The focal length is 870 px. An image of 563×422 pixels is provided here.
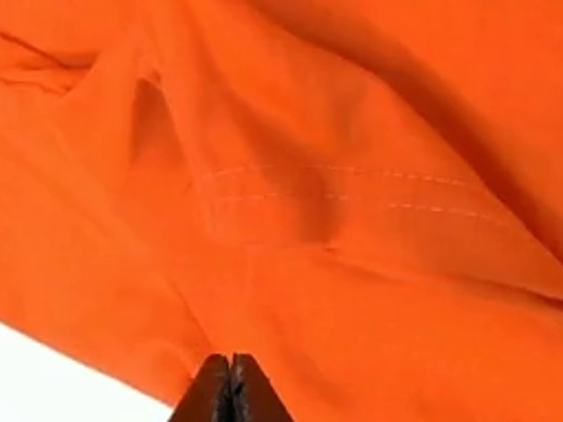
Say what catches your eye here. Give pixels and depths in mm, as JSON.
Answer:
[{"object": "cloth", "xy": [401, 40], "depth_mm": 196}]

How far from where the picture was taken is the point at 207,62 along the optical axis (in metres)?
0.193

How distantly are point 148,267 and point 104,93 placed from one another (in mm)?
54

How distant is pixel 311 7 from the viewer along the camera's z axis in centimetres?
19.6

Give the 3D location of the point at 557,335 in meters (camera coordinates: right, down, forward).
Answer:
(0.066, 0.030, 0.211)

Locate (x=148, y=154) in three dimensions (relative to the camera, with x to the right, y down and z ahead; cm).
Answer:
(-3.4, -1.4, 22.3)

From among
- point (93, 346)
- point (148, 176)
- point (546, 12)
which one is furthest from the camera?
point (93, 346)

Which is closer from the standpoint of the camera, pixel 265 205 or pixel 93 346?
pixel 265 205

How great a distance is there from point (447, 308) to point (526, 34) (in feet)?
0.227

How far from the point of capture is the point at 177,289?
0.796ft

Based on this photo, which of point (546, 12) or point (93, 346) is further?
point (93, 346)

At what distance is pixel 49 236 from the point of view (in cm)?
25.3

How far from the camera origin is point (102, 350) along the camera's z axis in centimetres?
26.4

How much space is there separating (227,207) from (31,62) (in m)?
0.075

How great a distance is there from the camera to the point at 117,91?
0.213 metres

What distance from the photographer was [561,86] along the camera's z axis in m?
0.190

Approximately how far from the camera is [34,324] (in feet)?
0.883

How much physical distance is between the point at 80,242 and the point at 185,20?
88 millimetres
